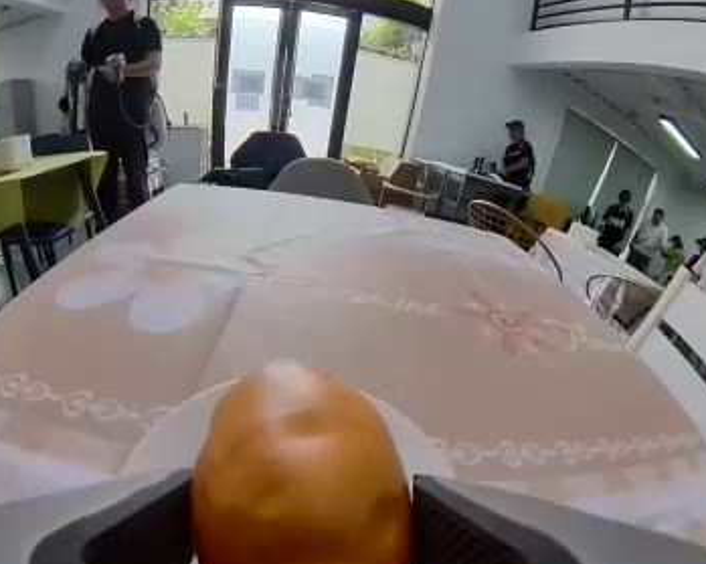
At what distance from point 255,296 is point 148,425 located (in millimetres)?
142

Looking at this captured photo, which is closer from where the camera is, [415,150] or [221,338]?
[221,338]

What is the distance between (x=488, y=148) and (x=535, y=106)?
3.358 ft

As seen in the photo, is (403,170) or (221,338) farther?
(403,170)

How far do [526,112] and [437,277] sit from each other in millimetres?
5118

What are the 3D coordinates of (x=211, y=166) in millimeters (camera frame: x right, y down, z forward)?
(-1892, -1638, 3860)

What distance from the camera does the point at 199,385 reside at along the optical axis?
0.505 ft

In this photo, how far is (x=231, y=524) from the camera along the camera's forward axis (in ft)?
0.169

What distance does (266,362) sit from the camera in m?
0.182

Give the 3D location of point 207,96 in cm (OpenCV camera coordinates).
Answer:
(-177.5, -245.5, 341.7)

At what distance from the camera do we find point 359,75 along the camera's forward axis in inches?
149.40

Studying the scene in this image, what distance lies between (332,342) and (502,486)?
143 millimetres

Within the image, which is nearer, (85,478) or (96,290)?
(85,478)

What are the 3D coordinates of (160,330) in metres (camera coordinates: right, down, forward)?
(-0.133, 0.031, 0.185)

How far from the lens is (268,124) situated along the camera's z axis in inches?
150.87

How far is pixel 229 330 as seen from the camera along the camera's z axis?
0.202 m

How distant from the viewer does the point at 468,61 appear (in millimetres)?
3638

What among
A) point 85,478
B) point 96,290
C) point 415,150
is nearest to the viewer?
point 85,478

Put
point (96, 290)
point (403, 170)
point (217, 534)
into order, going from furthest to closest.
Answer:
1. point (403, 170)
2. point (96, 290)
3. point (217, 534)

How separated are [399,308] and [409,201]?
350.4 cm

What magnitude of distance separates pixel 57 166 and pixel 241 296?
1.371 meters

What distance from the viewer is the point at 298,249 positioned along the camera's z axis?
13.91 inches

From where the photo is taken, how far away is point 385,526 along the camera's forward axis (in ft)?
0.199
